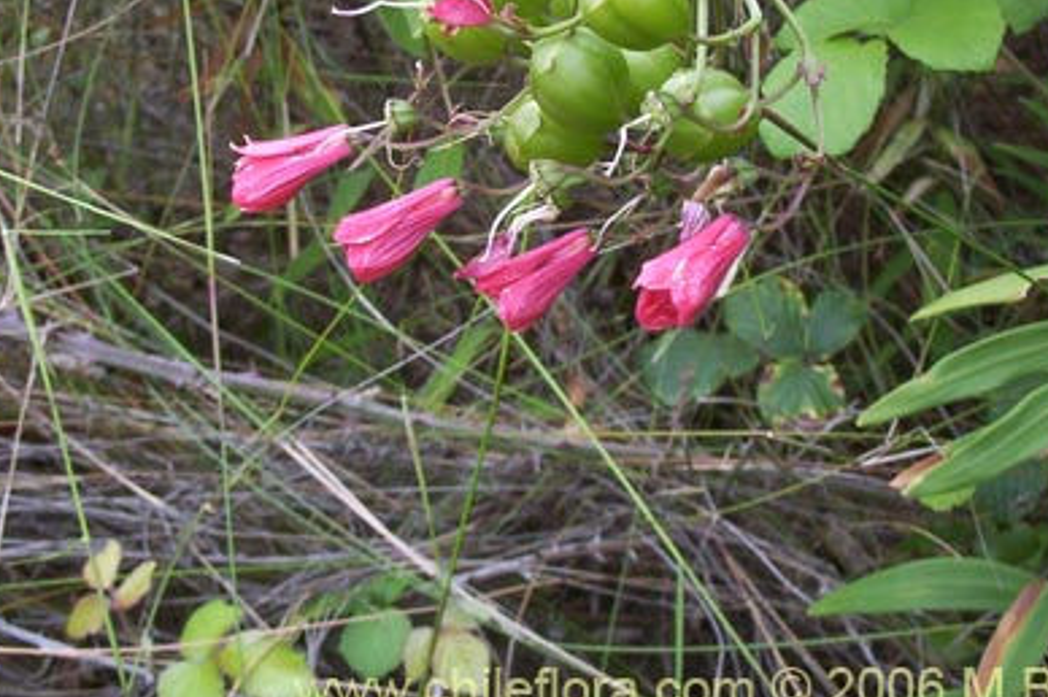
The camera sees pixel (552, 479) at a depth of 646 mm.
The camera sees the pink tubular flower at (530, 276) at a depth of 417 mm.
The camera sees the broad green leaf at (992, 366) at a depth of 498 mm.
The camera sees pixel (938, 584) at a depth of 526 mm.
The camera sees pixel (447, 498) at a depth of 655 mm.
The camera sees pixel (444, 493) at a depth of 659 mm.
